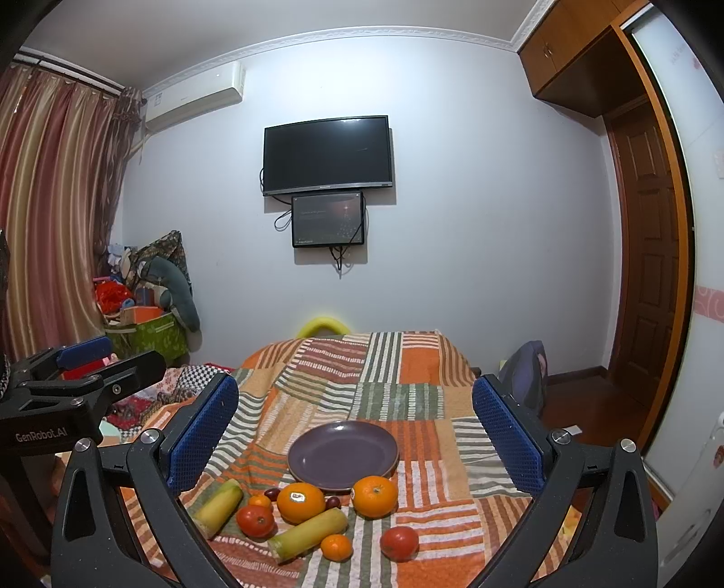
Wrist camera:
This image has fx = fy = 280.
How far back from the lens is the spot at x=210, y=126? (Unit: centimetres)
=> 145.9
From the camera's viewpoint, is the spot at x=451, y=453 closer in than the spot at x=296, y=425? Write 1 for yes and 0 for no.
=> 1
Quick one: depth of the spot at x=421, y=150? (Unit: centimetres)
=> 140.1
Say the depth of the spot at x=525, y=206. (Unit: centimetres)
=> 139.7
How far does the camera sit from the spot at x=144, y=361? (Unit: centimetres)
=> 22.0
So how far away from us is the spot at x=476, y=487 in this picture? (Unit: centimetres)
=> 33.0
What's the distance between the spot at x=421, y=150 and the spot at x=476, y=487? (Unit: centimetres)
=> 157.5
